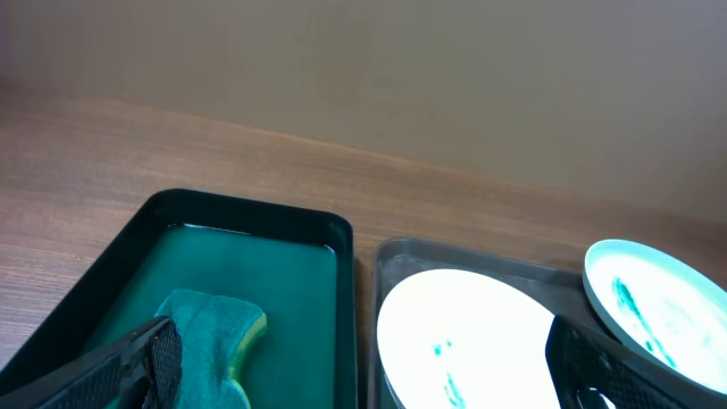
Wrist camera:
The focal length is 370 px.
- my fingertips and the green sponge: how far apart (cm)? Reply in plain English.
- About 18 cm straight-line.
